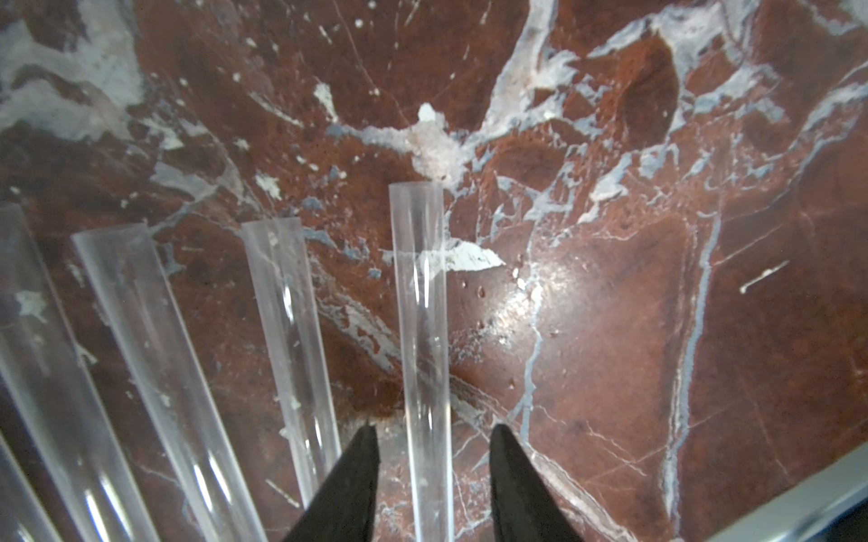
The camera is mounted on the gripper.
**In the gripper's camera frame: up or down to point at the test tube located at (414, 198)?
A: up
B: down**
A

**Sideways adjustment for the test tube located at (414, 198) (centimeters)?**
Left 0.6 centimeters

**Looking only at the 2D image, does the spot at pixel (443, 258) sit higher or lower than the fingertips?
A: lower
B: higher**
B

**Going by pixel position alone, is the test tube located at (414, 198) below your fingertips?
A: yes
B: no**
B

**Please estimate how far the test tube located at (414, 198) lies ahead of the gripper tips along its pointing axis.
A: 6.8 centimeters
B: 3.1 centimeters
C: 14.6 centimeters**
B

